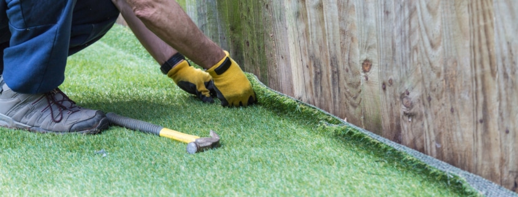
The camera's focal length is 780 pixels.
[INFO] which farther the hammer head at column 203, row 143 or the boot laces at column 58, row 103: The boot laces.
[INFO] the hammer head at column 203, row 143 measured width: 0.03 m.
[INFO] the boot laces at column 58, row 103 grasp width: 0.08 m.
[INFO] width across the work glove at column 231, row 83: 0.10 m.
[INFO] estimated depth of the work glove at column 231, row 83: 2.23 m.
